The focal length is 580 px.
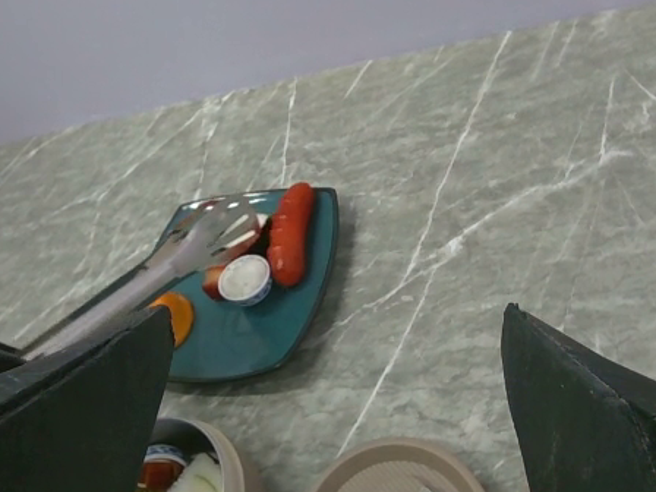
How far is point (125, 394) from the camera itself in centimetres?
12.2

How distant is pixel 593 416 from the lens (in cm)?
8.7

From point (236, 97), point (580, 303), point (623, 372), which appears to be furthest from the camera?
point (236, 97)

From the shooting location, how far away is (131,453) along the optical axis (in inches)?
4.91

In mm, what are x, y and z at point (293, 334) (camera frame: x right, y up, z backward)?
(-24, -63, -411)

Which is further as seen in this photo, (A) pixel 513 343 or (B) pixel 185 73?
(B) pixel 185 73

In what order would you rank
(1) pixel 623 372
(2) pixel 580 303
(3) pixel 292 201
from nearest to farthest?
1. (1) pixel 623 372
2. (2) pixel 580 303
3. (3) pixel 292 201

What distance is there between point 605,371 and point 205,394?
14.85 inches

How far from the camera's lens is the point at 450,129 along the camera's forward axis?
0.515 meters

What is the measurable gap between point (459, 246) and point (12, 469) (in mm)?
376

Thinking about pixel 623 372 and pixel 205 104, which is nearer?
pixel 623 372

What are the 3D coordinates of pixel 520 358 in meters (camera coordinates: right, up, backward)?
(0.044, -0.025, -0.128)

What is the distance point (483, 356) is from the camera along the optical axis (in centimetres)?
36.8

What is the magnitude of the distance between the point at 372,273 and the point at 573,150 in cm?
18.6

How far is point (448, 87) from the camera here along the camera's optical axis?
555mm

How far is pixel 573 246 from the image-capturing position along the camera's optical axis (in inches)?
15.44

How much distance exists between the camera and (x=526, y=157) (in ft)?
1.510

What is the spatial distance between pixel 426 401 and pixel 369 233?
0.158 meters

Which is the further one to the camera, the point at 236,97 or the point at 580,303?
the point at 236,97

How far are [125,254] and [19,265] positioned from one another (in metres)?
0.149

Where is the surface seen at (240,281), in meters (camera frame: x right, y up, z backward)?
(-0.066, -0.027, -0.443)

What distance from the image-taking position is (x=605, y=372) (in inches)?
3.74
